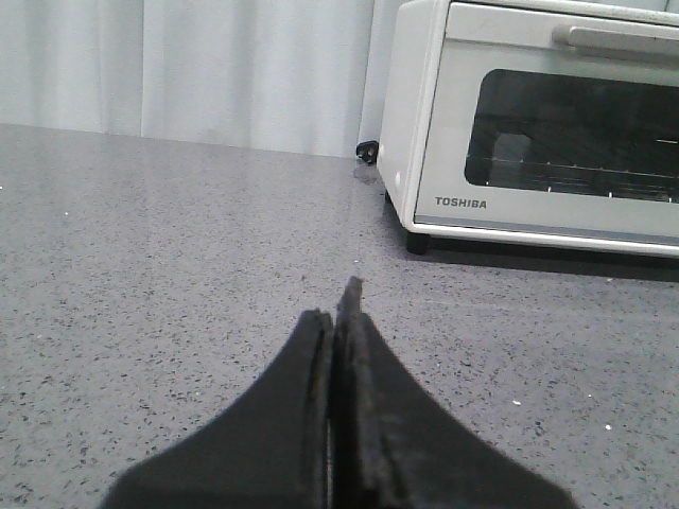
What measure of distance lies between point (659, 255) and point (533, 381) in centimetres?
20.4

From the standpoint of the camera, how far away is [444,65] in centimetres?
37.4

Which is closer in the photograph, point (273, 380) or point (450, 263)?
point (273, 380)

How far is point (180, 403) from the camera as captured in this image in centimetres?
24.1

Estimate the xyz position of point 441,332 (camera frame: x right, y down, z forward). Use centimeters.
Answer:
(6.3, 6.3, 32.4)

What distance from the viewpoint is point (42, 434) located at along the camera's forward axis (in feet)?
0.708

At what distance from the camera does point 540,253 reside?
1.488ft

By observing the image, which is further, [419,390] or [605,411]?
[605,411]

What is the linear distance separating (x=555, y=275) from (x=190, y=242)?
0.976 ft

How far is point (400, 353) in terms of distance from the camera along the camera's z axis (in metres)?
0.298

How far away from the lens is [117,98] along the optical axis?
2.407 ft

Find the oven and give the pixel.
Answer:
[530,139]

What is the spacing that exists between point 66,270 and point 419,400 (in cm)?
33.5

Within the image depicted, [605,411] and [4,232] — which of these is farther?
[4,232]

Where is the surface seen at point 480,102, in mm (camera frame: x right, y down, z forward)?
(103, -95, 384)

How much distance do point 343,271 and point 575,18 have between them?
9.42 inches

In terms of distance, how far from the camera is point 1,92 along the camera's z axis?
726 mm

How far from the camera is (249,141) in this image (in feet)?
2.522
